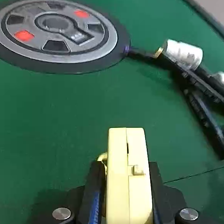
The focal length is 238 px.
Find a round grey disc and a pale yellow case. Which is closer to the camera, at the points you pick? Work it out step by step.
Round grey disc: pixel (53, 32), depth ≈ 31.5 cm
Pale yellow case: pixel (128, 141), depth ≈ 11.4 cm
Depths: 11.4 < 31.5
Closer: pale yellow case
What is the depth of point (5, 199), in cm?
15.1
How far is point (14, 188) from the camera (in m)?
0.160
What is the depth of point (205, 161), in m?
0.239
